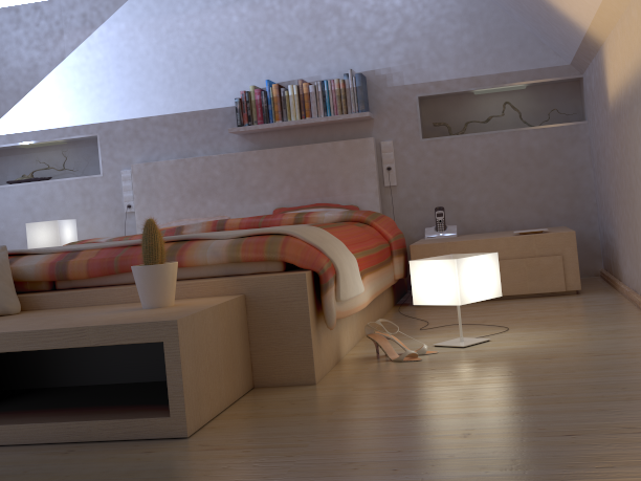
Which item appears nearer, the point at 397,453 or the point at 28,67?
the point at 397,453

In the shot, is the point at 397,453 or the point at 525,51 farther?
the point at 525,51

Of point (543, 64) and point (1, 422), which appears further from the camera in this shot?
point (543, 64)

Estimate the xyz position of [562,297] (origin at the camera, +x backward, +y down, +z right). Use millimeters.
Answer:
(-4815, 287, 1240)

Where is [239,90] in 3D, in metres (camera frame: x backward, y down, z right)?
(-6.12, -1.00, -0.54)

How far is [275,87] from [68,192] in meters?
1.68

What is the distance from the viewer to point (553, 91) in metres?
6.03

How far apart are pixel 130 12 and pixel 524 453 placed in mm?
5008

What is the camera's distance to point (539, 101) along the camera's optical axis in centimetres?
605

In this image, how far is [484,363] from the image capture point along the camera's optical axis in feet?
10.2

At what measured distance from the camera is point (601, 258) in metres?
5.73

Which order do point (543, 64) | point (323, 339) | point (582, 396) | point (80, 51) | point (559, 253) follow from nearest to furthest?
point (582, 396)
point (323, 339)
point (559, 253)
point (543, 64)
point (80, 51)

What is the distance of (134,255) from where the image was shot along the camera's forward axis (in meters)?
3.21

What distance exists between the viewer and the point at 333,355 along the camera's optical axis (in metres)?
3.32

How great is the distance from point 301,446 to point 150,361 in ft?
3.07

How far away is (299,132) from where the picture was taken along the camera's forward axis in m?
6.06

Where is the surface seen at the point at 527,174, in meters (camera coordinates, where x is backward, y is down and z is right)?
(-5.79, -0.41, 1.28)

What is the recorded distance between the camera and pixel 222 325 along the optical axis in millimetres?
2770

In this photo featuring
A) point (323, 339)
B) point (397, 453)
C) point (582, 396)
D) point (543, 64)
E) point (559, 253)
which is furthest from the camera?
point (543, 64)

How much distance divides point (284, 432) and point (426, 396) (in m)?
0.48

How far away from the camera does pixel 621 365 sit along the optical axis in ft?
9.37

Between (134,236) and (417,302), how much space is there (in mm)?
2148

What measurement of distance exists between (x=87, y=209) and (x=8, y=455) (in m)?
4.12
